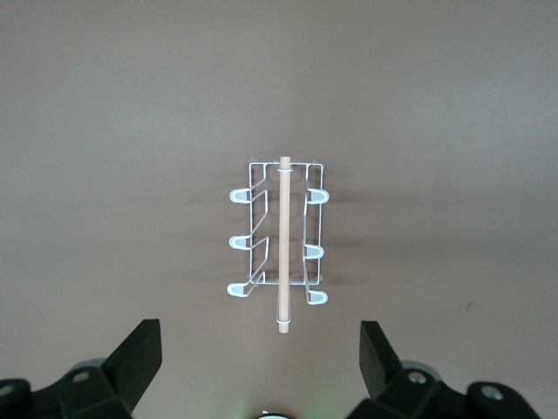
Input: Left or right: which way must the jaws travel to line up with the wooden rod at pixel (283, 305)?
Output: right
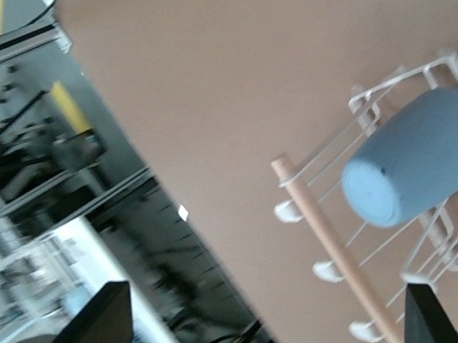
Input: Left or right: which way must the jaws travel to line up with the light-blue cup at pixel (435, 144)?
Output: right
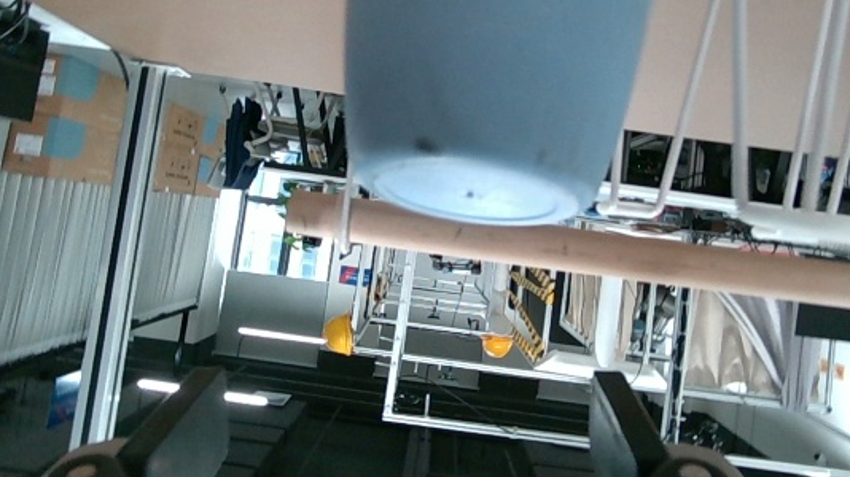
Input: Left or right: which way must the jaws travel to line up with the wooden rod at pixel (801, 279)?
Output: right
